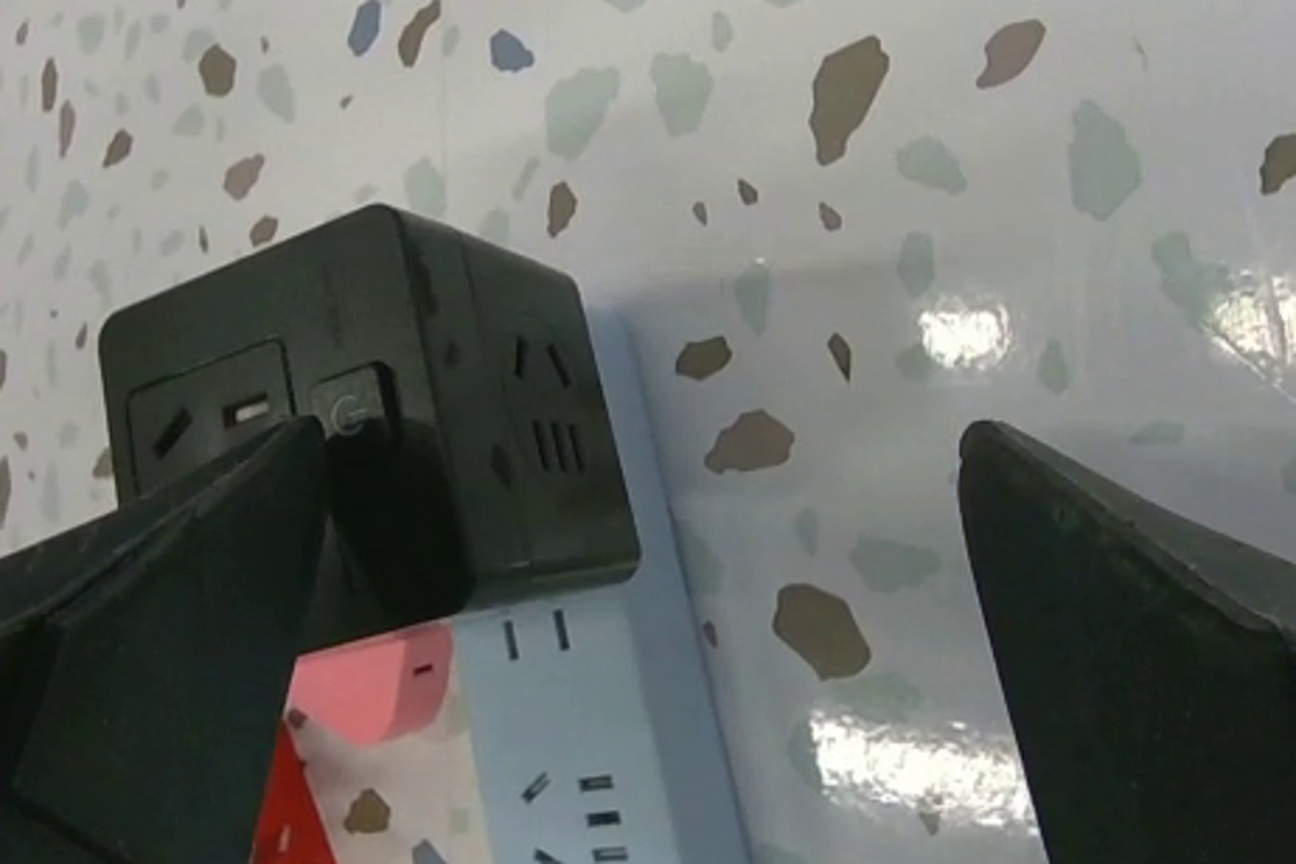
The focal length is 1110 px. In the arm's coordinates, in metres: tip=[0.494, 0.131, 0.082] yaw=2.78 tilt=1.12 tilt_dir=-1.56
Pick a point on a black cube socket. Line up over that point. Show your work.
Black cube socket: pixel (439, 354)
Spot straight below the gripper: (877, 447)
Gap right in the picture ≈ -0.024 m
Gap up in the picture ≈ 0.012 m
Picture right, in the arm's axes = (cos(yaw), sin(yaw)) = (cos(2.78), sin(2.78)) = (-0.935, 0.354)
Picture up, in the arm's axes = (-sin(yaw), cos(yaw)) = (-0.354, -0.935)
Move = gap right · picture right + gap up · picture up = -0.024 · (-0.935, 0.354) + 0.012 · (-0.354, -0.935) = (0.018, -0.020) m
Target = tip + move = (0.494, 0.131) + (0.018, -0.020) = (0.512, 0.111) m
Distance to move = √(0.018² + (-0.020)²) = 0.027 m
Already lined up (within 0.02 m)? 0.027 ≥ 0.02, so no
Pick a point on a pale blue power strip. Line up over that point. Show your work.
Pale blue power strip: pixel (618, 845)
Spot straight below the gripper: (877, 447)
Gap right in the picture ≈ -0.042 m
Gap up in the picture ≈ -0.074 m
Picture right, in the arm's axes = (cos(yaw), sin(yaw)) = (cos(2.78), sin(2.78)) = (-0.935, 0.354)
Picture up, in the arm's axes = (-sin(yaw), cos(yaw)) = (-0.354, -0.935)
Move = gap right · picture right + gap up · picture up = -0.042 · (-0.935, 0.354) + (-0.074) · (-0.354, -0.935) = (0.065, 0.054) m
Target = tip + move = (0.494, 0.131) + (0.065, 0.054) = (0.559, 0.185) m
Distance to move = √(0.065² + 0.054²) = 0.085 m
Already lined up (within 0.02 m)? 0.085 ≥ 0.02, so no
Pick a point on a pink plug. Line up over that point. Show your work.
Pink plug: pixel (374, 691)
Spot straight below the gripper: (877, 447)
Gap right in the picture ≈ -0.125 m
Gap up in the picture ≈ -0.058 m
Picture right, in the arm's axes = (cos(yaw), sin(yaw)) = (cos(2.78), sin(2.78)) = (-0.935, 0.354)
Picture up, in the arm's axes = (-sin(yaw), cos(yaw)) = (-0.354, -0.935)
Move = gap right · picture right + gap up · picture up = -0.125 · (-0.935, 0.354) + (-0.058) · (-0.354, -0.935) = (0.137, 0.010) m
Target = tip + move = (0.494, 0.131) + (0.137, 0.010) = (0.631, 0.141) m
Distance to move = √(0.137² + 0.010²) = 0.137 m
Already lined up (within 0.02 m)? 0.137 ≥ 0.02, so no
